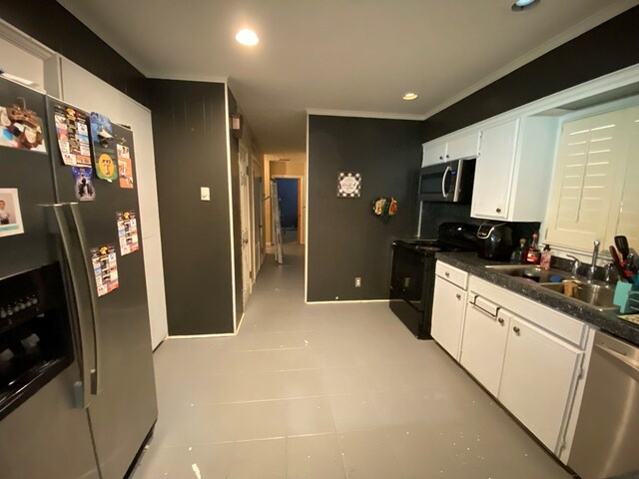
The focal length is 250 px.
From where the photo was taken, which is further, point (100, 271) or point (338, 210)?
point (338, 210)

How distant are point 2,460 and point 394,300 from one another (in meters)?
3.21

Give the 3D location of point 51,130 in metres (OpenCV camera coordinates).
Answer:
(-0.90, -0.37, 0.86)

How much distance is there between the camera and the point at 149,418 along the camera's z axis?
1.48m

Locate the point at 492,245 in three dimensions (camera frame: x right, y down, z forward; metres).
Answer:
(1.46, 0.05, 2.15)

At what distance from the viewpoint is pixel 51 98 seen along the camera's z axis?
85 centimetres

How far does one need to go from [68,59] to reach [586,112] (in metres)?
3.25

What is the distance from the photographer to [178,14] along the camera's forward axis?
1520 millimetres

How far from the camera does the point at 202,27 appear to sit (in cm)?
163

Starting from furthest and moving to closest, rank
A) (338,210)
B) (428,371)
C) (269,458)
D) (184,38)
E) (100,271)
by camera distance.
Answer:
1. (338,210)
2. (428,371)
3. (184,38)
4. (269,458)
5. (100,271)

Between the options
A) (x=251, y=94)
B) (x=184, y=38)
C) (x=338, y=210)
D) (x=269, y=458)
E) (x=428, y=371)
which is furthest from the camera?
(x=338, y=210)

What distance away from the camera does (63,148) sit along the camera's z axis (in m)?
0.90

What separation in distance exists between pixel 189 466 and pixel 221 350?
1080mm

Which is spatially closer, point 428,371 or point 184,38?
point 184,38

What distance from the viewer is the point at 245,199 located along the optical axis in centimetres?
356

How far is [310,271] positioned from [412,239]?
4.87 feet

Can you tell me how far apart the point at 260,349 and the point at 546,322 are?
221 cm

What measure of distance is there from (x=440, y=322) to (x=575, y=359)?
1162mm

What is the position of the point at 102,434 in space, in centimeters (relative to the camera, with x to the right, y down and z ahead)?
(-93, 83, 109)

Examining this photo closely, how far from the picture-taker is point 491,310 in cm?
184

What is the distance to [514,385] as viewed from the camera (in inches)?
65.1

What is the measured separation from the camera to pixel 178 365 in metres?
2.22

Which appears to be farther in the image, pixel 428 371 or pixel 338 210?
pixel 338 210
